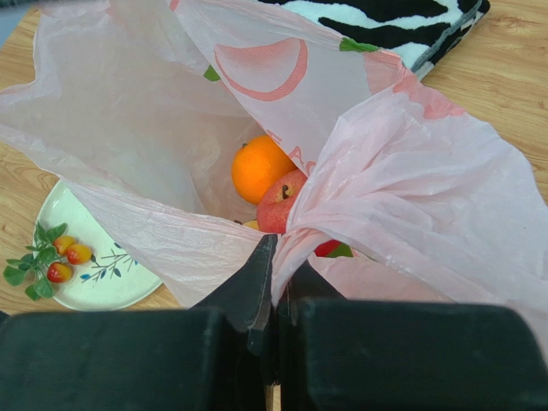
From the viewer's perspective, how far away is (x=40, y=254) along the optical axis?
0.43 m

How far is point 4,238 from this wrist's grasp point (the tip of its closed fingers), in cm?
48.7

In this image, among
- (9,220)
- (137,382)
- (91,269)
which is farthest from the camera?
(9,220)

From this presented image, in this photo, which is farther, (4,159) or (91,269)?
(4,159)

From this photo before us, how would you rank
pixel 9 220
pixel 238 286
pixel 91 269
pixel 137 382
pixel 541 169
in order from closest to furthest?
pixel 137 382
pixel 238 286
pixel 541 169
pixel 91 269
pixel 9 220

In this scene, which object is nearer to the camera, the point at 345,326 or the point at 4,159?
the point at 345,326

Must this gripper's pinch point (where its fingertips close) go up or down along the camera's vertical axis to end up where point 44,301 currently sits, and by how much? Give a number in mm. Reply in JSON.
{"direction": "down", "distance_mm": 98}

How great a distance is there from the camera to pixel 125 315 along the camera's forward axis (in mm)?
34

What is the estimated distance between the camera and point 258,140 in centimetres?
38.2

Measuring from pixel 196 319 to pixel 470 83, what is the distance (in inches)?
19.30

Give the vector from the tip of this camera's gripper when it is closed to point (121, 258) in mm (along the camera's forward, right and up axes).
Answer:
(281, -178, -45)

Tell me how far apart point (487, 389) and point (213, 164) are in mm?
378

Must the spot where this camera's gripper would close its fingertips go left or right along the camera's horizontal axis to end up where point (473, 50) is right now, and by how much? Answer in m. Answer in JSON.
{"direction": "right", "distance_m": 0.245}

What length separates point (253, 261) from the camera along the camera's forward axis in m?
0.11

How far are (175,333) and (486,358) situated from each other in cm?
2.7

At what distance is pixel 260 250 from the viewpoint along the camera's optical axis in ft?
0.41

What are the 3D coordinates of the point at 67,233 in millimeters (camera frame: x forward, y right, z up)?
(455, -256, -35)

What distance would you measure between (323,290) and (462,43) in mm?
480

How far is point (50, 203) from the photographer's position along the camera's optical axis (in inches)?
18.62

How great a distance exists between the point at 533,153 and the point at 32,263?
0.58m

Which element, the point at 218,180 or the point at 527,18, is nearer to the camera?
the point at 218,180

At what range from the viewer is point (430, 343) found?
32 millimetres

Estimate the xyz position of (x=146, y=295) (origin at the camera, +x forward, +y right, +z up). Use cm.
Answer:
(41.1, -14.1, -10.1)

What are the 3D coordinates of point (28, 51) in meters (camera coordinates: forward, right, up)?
(0.601, -0.403, 0.254)

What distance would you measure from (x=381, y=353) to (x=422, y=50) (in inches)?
17.88

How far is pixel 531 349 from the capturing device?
0.103 ft

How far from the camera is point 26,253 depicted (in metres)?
0.47
